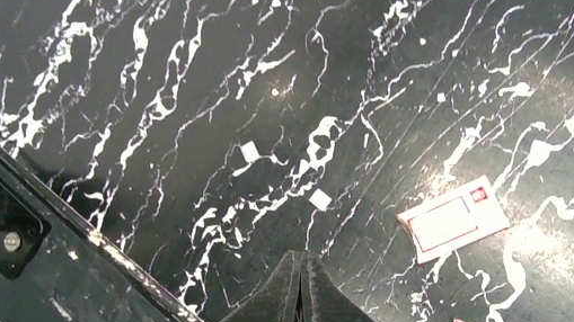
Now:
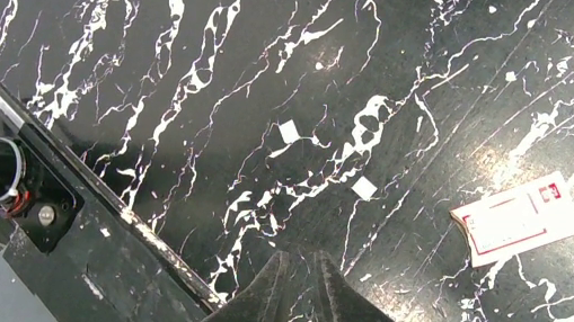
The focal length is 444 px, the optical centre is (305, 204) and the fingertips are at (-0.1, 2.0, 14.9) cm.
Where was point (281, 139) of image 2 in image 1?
[243, 158]
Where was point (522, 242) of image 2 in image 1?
[458, 239]
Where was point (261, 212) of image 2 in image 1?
[226, 226]
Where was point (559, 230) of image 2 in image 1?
[488, 226]
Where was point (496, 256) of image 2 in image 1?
[438, 252]
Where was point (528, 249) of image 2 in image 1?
[464, 244]
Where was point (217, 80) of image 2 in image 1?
[181, 107]
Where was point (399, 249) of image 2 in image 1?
[354, 252]
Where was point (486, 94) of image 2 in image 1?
[422, 112]
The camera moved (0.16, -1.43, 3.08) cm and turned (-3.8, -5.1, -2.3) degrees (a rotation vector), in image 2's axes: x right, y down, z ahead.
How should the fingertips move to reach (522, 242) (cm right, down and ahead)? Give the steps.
Match in image 1: (458, 239)
Lens distortion: small
With the camera's turn undone = (458, 239) rotated by (3.8, 5.1, 2.3) degrees = (502, 217)
Disparity in y = 217 − 242 = -25 px
Pixels from centre = 217 − 204 = 13 px
Depth = (focal length × move down − pixels from centre × move ahead) / disparity = (444 × (-1.43) − 13 × 3.08) / (-25) = (-634.92 − 40.04) / (-25) = -674.96 / (-25) = 27.0 cm
Right of the camera ≈ 13.4 cm
Down from the camera ≈ 2.3 cm
Offset = (right, down, depth) − fingertips = (13.4, 2.3, 27.0) − (-0.1, 2.0, 14.9) = (13.5, 0.3, 12.1) cm
Is that point where the fingertips would close? no
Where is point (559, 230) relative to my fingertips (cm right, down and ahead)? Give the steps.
Match in image 1: (488, 226)
Lens distortion: small
With the camera's turn undone = (488, 226) rotated by (3.8, 5.1, 2.3) degrees = (535, 205)
Disparity in y = 205 − 230 = -25 px
Pixels from centre = 205 − 204 = 1 px
Depth = (focal length × move down − pixels from centre × move ahead) / disparity = (444 × (-1.43) − 1 × 3.08) / (-25) = (-634.92 − 3.08) / (-25) = -638 / (-25) = 25.5 cm
Right of the camera ≈ 14.8 cm
Down from the camera ≈ 1.5 cm
Offset = (right, down, depth) − fingertips = (14.8, 1.5, 25.5) − (-0.1, 2.0, 14.9) = (14.9, -0.5, 10.6) cm
Is that point where the fingertips would close? no
